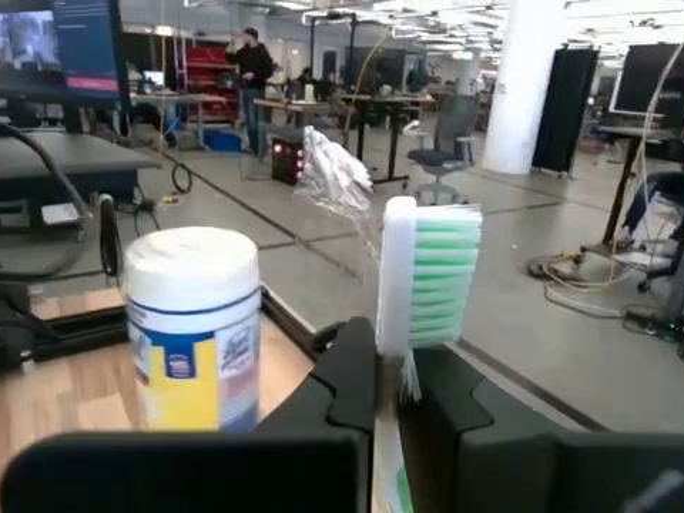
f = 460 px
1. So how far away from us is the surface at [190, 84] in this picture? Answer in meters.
6.232m
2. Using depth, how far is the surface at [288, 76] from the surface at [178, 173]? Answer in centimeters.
187.1cm
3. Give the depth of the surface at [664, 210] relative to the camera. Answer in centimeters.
341.1cm
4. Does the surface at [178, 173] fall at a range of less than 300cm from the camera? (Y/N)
N
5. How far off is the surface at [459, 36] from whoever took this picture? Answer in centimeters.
553.4cm
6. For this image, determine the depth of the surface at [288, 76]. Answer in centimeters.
581.0cm
